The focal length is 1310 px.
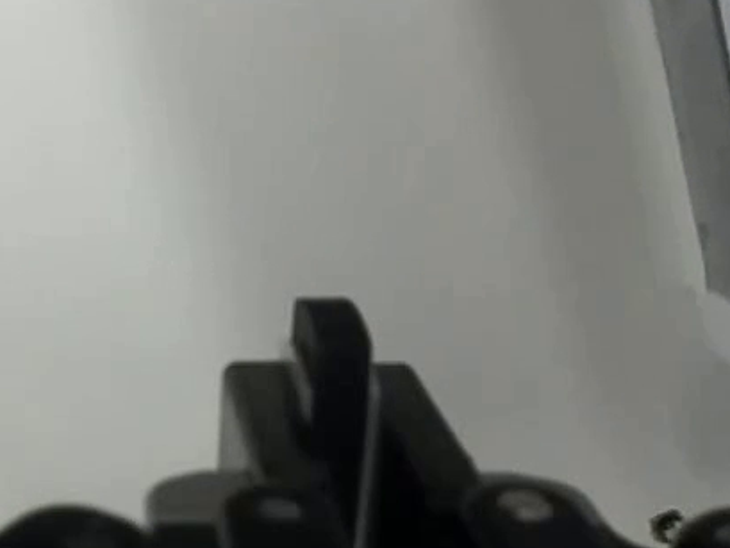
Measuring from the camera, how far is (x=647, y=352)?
0.379 meters

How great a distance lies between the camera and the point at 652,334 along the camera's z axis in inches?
14.89

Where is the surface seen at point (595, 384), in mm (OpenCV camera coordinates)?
(61, 31, 380)

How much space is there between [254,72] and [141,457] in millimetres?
111

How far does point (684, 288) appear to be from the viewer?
37.6 cm

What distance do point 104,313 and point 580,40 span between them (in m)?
0.140

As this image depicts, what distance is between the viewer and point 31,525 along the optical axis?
11.7 cm

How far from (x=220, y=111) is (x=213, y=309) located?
2.10 inches

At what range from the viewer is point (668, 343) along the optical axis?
1.245 feet

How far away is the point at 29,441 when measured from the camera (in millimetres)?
359

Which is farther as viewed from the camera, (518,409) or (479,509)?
(518,409)

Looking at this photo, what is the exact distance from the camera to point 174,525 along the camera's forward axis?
0.131 metres

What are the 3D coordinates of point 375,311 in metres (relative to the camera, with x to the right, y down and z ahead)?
(0.002, 0.010, 0.365)

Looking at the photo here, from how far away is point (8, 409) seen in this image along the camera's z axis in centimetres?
35.6

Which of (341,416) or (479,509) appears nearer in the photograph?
(479,509)

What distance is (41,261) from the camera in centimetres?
34.7

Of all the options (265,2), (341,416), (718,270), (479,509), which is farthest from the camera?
(718,270)

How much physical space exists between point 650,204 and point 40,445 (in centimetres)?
17.6

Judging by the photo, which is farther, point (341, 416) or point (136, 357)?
point (136, 357)

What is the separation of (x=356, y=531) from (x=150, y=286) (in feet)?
0.676

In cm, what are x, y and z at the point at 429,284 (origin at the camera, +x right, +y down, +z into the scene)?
(1.6, 0.3, 36.5)

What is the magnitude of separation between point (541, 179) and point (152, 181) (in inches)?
3.99

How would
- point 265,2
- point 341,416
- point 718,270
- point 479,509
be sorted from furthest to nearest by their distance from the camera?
point 718,270
point 265,2
point 341,416
point 479,509
